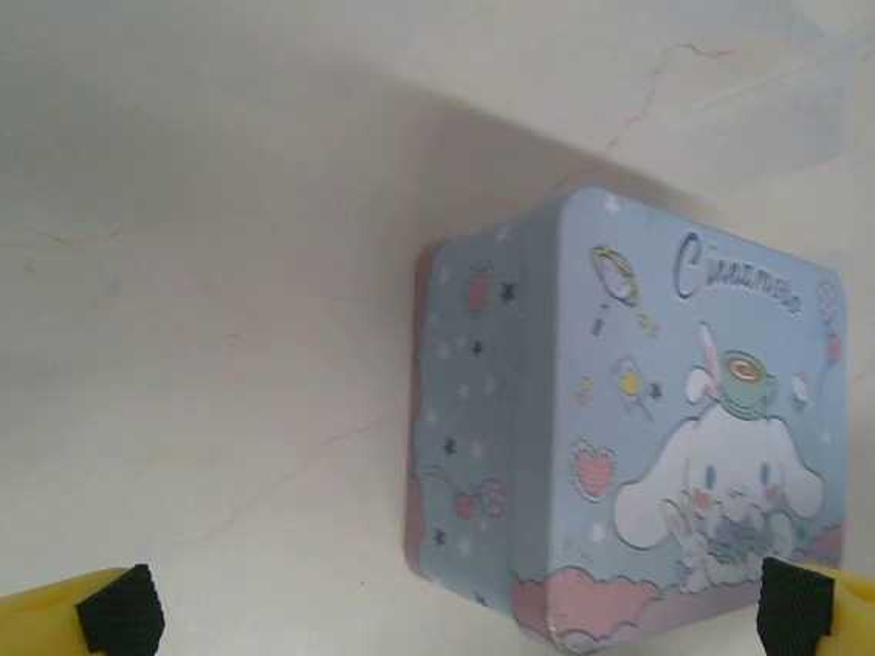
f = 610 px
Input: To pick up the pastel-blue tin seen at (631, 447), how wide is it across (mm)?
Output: approximately 127 millimetres
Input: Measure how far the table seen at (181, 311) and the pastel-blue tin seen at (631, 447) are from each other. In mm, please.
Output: approximately 136 millimetres
